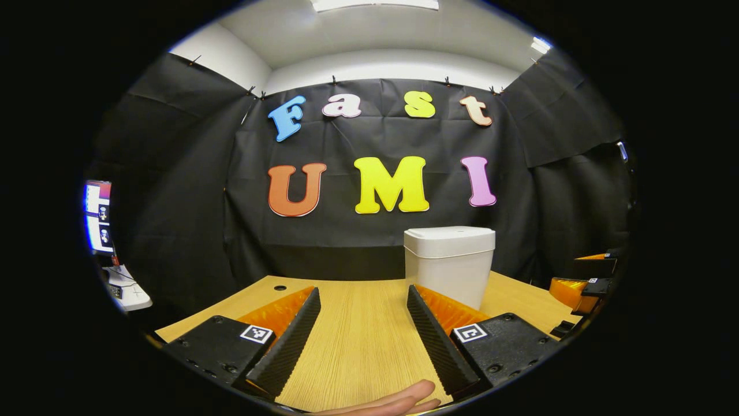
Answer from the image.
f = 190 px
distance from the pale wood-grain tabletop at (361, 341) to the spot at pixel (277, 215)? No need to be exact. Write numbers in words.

Six hundred fifty-eight millimetres.

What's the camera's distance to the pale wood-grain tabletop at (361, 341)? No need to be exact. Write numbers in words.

Three hundred fifteen millimetres.

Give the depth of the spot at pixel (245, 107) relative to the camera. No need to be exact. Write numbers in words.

Seven hundred fifty-seven millimetres.

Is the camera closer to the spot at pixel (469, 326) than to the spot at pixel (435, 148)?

Yes.

